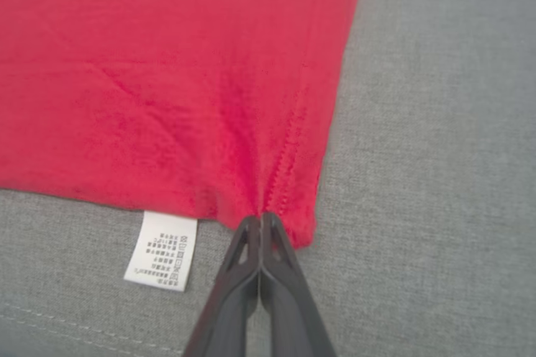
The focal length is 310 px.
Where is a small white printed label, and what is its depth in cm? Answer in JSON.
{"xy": [159, 262], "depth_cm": 12.6}
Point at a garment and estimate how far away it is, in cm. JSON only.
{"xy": [102, 75], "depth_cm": 15.8}
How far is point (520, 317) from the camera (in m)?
0.100
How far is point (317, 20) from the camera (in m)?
0.145
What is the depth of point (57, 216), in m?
0.140
